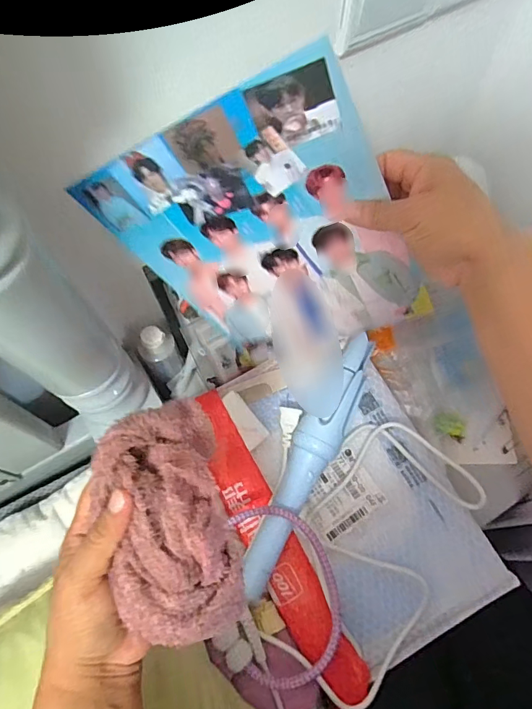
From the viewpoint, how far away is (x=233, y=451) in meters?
0.512

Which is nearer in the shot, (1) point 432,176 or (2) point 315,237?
(1) point 432,176

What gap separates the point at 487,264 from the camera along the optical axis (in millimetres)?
299

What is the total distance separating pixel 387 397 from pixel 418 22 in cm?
36.3

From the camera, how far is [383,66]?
467 mm

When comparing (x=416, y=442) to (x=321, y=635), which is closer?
(x=321, y=635)

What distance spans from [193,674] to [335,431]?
257mm

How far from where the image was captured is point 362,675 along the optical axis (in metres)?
0.451

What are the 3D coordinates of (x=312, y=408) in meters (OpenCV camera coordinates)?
(0.051, 0.059, 0.491)

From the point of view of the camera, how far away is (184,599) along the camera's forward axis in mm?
269

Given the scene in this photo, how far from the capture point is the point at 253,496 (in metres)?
0.500

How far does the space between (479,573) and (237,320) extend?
37.3 centimetres

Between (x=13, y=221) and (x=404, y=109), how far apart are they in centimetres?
44.5

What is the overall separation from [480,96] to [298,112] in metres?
0.349

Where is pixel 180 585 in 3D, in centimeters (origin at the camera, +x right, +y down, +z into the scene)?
(-5.1, 13.8, 26.7)

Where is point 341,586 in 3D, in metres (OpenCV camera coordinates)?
(0.079, 0.245, 0.473)

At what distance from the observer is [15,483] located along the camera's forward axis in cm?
49.1

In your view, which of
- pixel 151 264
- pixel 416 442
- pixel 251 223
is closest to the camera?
pixel 251 223

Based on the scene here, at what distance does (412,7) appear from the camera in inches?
13.95

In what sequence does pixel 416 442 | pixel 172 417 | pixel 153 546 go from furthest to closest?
pixel 416 442, pixel 172 417, pixel 153 546

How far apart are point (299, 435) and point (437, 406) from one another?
0.183 meters

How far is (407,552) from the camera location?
18.76 inches

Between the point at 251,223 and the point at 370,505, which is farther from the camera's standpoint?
the point at 370,505
